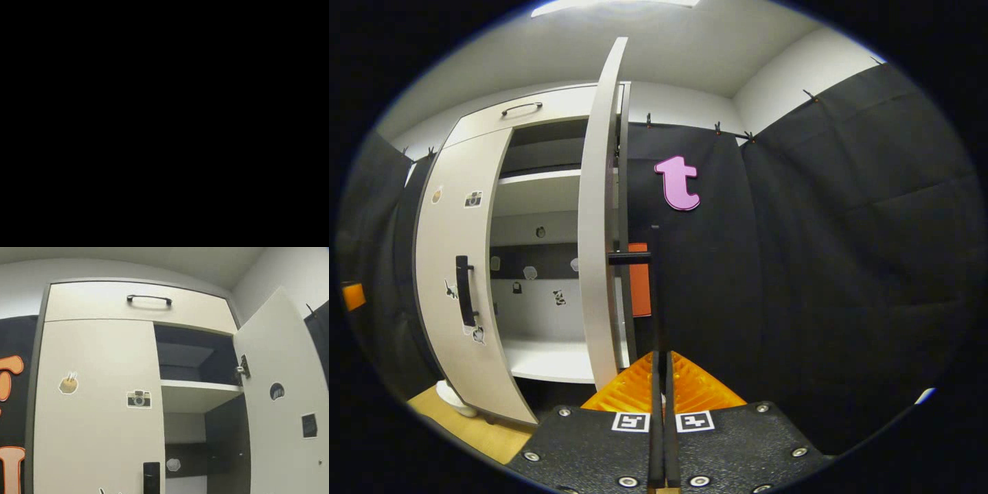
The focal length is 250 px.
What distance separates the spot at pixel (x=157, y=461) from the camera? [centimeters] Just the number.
41.1

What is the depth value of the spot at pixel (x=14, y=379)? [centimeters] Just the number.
89.0

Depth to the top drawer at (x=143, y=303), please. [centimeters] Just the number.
59.9

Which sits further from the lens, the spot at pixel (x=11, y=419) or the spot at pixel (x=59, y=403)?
spot at pixel (x=11, y=419)

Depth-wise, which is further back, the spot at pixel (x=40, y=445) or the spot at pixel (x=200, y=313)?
spot at pixel (x=200, y=313)

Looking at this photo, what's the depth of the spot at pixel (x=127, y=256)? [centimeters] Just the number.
201.5

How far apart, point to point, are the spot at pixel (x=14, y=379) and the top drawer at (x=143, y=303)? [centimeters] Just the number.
67.5

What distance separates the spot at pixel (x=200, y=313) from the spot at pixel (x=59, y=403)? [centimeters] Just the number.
43.4

